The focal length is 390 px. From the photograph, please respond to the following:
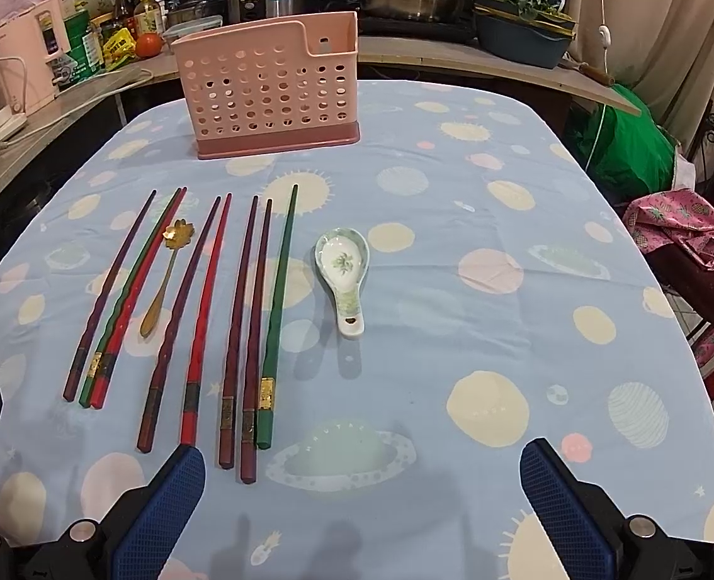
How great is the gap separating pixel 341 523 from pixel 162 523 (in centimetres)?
11.0

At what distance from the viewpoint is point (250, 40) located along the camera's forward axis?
0.31 metres

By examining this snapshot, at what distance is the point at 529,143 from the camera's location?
43.7cm

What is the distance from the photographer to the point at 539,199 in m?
0.34

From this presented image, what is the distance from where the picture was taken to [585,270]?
10.89 inches

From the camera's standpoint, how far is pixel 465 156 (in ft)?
1.29

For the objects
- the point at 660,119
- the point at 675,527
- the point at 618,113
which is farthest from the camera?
the point at 660,119

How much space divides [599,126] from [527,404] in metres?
0.92

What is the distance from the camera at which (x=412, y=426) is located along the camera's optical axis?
19.5cm

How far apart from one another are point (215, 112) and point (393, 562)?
424 mm

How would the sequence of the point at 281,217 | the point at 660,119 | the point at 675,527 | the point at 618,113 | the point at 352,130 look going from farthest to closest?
the point at 660,119 > the point at 618,113 > the point at 352,130 > the point at 281,217 > the point at 675,527

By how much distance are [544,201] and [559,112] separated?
620 millimetres

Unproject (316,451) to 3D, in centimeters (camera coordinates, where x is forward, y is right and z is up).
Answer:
(18.6, -2.1, -8.2)

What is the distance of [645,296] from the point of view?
25.9 centimetres

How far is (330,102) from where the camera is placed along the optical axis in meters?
0.38

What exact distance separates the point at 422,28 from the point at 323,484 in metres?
0.93

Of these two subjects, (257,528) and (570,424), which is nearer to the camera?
(257,528)

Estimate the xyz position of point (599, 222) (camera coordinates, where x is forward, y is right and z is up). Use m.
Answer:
(0.326, 0.235, 0.073)

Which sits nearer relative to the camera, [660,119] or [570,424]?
[570,424]

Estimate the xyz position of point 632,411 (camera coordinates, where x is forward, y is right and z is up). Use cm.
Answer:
(19.2, 17.4, -7.0)

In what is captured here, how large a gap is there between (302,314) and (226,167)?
22.7cm

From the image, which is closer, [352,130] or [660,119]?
[352,130]

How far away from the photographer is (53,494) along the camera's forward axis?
15.7 centimetres
